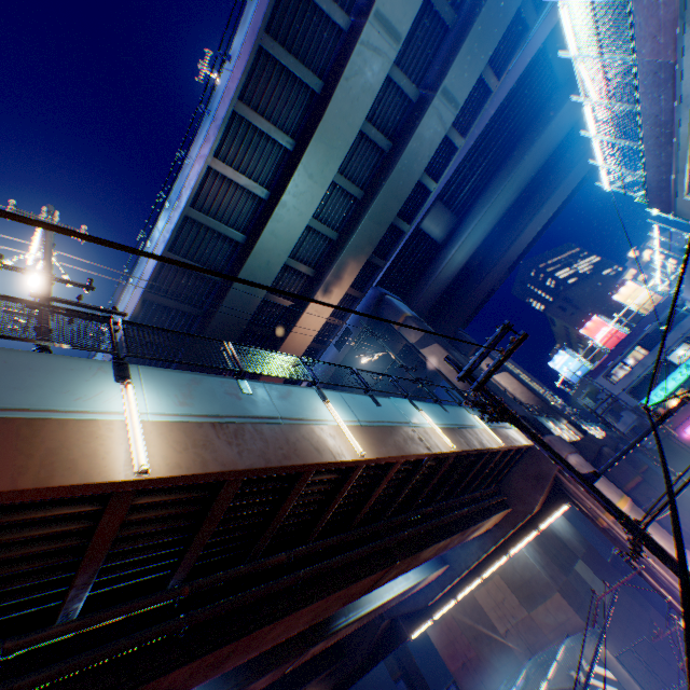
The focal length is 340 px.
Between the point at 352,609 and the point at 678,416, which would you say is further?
the point at 678,416

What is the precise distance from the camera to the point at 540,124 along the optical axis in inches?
1042

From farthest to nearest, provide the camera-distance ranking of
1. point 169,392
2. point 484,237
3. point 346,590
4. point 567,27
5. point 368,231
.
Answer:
1. point 484,237
2. point 368,231
3. point 567,27
4. point 346,590
5. point 169,392

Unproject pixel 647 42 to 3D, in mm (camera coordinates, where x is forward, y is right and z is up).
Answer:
(9211, 8074, 8074)

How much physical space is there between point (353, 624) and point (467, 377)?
45.9 ft

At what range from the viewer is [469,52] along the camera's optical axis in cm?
1800

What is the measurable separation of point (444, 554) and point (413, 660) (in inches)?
1075

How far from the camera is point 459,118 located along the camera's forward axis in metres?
22.2

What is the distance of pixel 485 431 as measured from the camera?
16125 millimetres

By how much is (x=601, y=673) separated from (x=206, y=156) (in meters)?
38.5

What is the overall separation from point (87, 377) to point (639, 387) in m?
54.2

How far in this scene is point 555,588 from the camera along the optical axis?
25.6m

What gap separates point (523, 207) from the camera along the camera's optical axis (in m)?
32.9

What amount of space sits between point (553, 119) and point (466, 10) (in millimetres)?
12489

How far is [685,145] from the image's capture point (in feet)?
38.0

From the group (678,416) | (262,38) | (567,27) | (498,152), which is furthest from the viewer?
(678,416)

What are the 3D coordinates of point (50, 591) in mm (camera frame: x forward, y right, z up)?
(5480, -4684, -3913)

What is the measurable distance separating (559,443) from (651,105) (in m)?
15.7

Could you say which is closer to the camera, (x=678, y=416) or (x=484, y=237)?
(x=484, y=237)

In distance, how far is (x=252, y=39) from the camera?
14680 mm

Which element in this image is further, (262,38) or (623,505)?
(623,505)

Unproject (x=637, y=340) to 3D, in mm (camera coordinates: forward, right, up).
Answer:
(42344, 35926, 595)

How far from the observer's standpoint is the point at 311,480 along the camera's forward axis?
8211 mm
